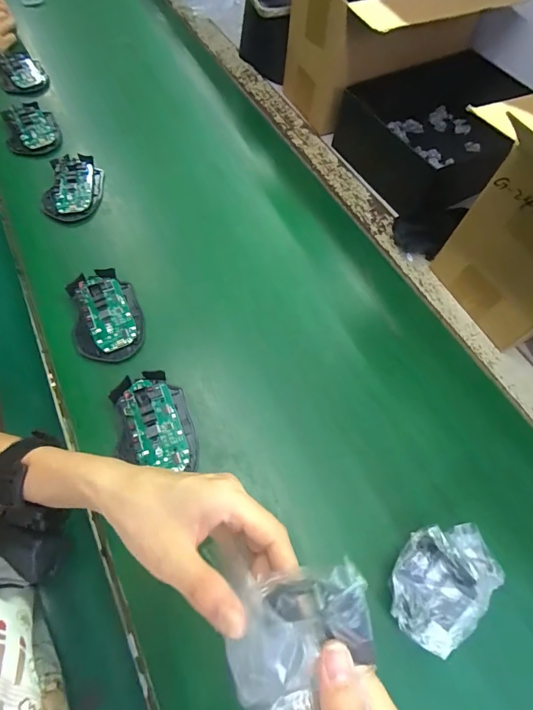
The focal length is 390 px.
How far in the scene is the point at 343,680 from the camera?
0.198 metres

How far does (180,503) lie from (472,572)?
229 millimetres

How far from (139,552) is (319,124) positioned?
608 millimetres

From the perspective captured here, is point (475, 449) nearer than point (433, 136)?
Yes

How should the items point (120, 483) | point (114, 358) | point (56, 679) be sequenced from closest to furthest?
point (120, 483), point (56, 679), point (114, 358)

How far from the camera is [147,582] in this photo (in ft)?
1.329

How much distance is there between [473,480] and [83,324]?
435 mm

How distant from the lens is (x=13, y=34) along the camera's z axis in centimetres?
69.8

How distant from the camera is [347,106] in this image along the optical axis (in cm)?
53.0

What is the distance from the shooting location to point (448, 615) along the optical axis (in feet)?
1.025

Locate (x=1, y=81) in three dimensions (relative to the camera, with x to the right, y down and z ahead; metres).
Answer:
(-0.496, -0.513, 0.665)

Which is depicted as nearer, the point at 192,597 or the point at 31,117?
the point at 192,597

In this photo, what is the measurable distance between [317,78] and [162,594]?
66.6cm

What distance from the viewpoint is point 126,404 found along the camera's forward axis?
379mm

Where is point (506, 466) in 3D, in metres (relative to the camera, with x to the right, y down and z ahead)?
(0.227, 0.103, 0.387)

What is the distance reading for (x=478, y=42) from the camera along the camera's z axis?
0.548 metres

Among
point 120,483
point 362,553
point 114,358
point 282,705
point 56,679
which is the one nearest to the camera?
point 282,705

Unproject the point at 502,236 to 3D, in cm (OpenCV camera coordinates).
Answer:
(22.9, -11.8, 37.9)

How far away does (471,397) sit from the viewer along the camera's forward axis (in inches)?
16.07

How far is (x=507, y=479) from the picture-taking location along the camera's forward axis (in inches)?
15.15

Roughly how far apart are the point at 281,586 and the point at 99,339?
0.313m

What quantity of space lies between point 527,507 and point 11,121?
2.856ft

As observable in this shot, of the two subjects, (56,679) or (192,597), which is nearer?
(192,597)
